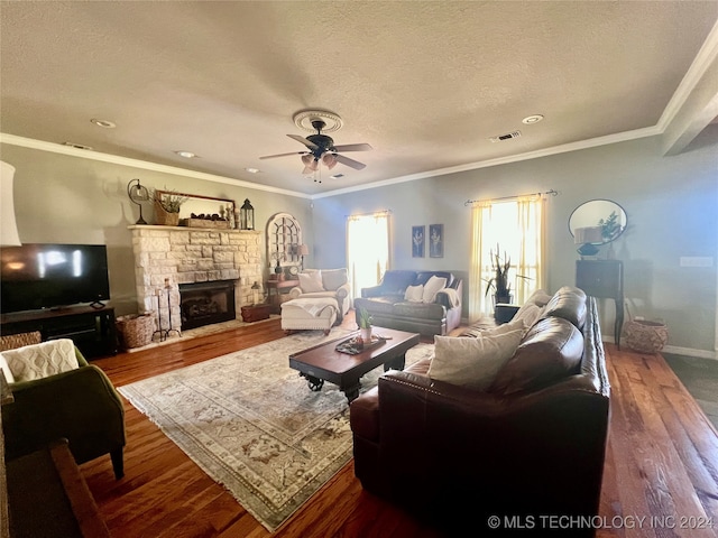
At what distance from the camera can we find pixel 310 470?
1799 millimetres

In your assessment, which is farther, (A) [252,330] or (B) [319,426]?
(A) [252,330]

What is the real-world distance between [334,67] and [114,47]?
1.50 metres

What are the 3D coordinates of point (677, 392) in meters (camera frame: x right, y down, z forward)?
(2.80, 1.09, 2.61)

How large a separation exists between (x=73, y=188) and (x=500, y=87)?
530 cm

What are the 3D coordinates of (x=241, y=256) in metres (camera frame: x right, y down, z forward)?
(-2.27, -0.25, 5.74)

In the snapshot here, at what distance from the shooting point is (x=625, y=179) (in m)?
3.81

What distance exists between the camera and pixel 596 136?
380cm

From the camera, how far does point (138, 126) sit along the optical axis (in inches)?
128

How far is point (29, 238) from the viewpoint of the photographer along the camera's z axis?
12.0 ft

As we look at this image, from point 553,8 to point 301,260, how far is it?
607cm

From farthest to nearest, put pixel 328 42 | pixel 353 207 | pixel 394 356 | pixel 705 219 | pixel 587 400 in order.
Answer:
pixel 353 207
pixel 705 219
pixel 394 356
pixel 328 42
pixel 587 400

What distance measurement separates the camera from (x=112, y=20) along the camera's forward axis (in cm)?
179

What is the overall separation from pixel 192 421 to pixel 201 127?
2990 mm

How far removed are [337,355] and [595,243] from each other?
3.70m

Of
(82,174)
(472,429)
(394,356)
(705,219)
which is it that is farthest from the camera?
(82,174)

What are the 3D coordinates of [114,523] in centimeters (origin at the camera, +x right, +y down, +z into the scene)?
(-122, 127, 148)

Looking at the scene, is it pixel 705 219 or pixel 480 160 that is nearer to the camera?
pixel 705 219

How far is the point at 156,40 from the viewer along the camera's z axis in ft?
6.44

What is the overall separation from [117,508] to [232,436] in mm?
683

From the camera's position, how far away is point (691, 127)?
2.65 meters

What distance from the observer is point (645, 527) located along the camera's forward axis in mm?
1426
